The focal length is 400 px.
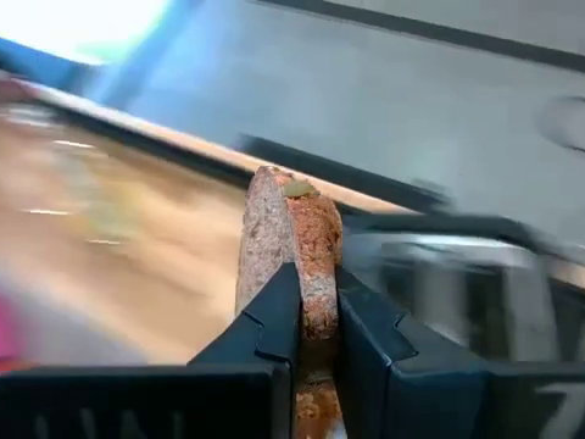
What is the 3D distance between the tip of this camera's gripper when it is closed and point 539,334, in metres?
0.173

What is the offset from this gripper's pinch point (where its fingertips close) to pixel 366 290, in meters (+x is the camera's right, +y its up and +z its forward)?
(0.009, 0.003, -0.023)

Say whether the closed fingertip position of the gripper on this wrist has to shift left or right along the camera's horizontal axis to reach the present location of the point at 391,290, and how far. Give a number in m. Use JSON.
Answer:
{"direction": "right", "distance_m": 0.051}

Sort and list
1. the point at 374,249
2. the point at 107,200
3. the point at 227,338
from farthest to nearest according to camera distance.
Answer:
1. the point at 107,200
2. the point at 374,249
3. the point at 227,338

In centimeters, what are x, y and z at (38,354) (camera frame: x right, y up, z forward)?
(-29.5, -15.6, 44.4)

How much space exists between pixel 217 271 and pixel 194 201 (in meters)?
0.096

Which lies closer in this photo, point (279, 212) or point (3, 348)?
point (279, 212)

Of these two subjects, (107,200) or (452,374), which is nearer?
(452,374)

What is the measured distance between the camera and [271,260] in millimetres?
122

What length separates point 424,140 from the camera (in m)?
1.399

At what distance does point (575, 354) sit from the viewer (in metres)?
0.343

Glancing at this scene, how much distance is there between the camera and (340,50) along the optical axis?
1.614m

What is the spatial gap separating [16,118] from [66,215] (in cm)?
21.5

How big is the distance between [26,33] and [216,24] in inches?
48.43

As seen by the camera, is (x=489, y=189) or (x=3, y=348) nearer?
(x=3, y=348)

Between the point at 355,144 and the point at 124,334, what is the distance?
3.739ft

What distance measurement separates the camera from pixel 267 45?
1.685 m

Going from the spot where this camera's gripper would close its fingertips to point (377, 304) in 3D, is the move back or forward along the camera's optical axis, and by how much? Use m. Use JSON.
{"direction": "back", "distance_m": 0.030}

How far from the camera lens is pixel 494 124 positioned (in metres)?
1.383

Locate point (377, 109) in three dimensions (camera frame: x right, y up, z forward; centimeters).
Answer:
(31.3, 40.9, 147.8)

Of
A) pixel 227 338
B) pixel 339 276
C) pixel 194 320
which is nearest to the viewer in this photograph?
pixel 227 338

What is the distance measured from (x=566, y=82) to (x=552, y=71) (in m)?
0.062

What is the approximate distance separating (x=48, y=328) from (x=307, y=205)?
1.538 ft

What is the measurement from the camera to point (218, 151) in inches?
19.40

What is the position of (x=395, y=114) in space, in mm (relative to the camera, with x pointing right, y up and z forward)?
(376, 386, 1459)

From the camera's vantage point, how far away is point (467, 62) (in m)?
1.496

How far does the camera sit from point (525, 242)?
0.233 meters
